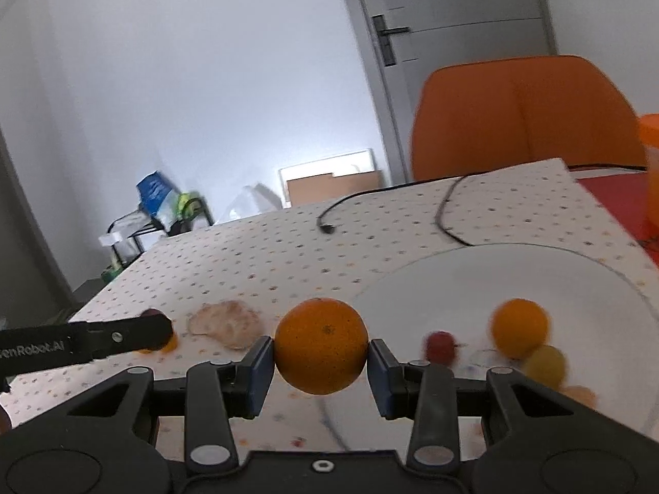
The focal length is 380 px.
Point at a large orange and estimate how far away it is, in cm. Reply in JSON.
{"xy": [321, 345], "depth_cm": 12.3}
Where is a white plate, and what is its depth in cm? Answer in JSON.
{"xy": [593, 285], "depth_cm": 21.2}
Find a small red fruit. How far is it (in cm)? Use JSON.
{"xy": [440, 346], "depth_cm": 22.7}
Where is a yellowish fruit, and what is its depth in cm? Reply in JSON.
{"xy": [545, 365], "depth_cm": 18.0}
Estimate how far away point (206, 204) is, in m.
2.058
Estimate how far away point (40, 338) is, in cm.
11.8
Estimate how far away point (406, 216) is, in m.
0.458
